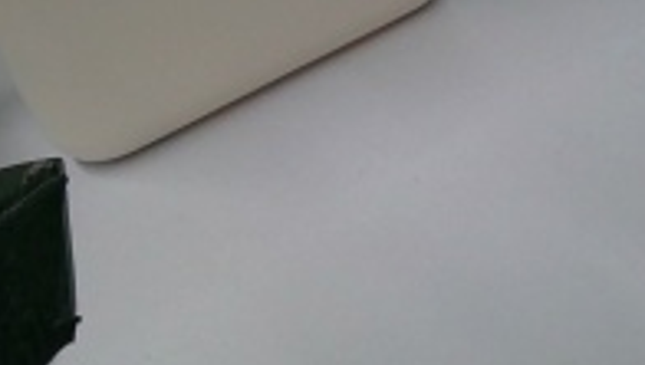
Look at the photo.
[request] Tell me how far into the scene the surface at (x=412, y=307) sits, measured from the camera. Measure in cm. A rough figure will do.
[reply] The depth is 25 cm.
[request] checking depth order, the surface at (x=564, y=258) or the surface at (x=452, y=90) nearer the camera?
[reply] The surface at (x=564, y=258), by the look of it.
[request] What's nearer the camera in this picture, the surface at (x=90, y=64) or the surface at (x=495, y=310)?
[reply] The surface at (x=495, y=310), I think.
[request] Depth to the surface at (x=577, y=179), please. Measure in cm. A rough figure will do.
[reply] Depth: 28 cm.
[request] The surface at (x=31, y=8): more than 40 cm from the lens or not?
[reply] No
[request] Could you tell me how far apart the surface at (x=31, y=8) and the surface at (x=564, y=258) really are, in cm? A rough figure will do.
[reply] 23 cm
